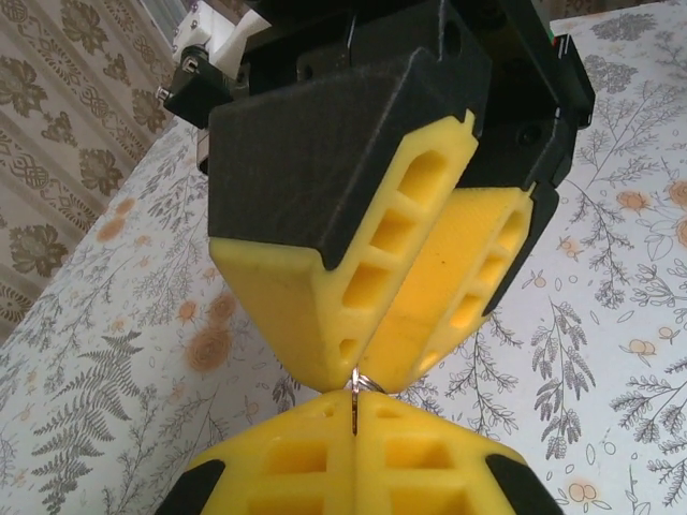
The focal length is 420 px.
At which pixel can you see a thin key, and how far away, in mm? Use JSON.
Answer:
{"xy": [354, 407], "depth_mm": 82}

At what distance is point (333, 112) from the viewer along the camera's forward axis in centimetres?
7.1

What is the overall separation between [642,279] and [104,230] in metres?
0.576

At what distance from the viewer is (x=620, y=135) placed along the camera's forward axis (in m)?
0.374

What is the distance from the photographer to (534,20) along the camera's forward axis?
0.082m

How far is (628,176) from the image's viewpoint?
345 millimetres

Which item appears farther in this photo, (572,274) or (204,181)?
(204,181)

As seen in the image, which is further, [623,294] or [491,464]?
[623,294]

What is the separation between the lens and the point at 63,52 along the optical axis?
0.541 meters

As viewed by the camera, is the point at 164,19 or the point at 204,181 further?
the point at 164,19

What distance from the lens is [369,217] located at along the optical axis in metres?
0.070

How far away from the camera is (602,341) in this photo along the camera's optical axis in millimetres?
274

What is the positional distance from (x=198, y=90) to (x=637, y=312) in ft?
0.971

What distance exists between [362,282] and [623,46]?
524 mm

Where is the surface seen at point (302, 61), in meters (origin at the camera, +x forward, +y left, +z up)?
(0.090, 0.010, 0.042)

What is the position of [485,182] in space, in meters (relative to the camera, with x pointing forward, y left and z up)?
(0.105, -0.035, 0.019)

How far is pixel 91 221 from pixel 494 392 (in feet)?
1.845

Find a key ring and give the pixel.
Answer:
(369,380)

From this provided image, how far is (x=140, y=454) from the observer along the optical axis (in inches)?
12.79
